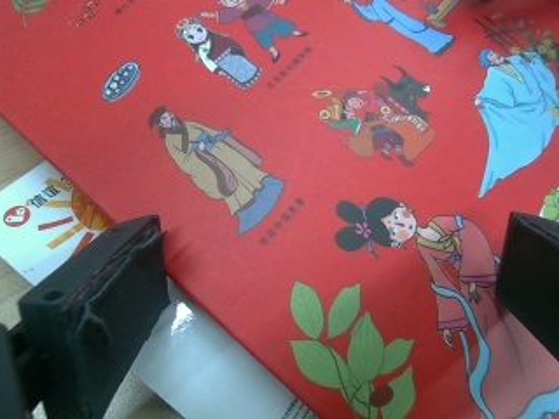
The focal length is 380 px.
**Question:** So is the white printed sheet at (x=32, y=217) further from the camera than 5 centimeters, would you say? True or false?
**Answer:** true

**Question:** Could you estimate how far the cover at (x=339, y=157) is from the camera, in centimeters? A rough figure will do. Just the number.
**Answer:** 10

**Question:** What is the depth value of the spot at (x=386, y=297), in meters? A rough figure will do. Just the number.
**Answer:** 0.09

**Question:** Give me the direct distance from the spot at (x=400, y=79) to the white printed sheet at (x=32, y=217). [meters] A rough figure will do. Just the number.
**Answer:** 0.12

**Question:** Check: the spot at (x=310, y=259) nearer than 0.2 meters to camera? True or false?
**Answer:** true

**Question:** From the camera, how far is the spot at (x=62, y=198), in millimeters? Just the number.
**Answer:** 113

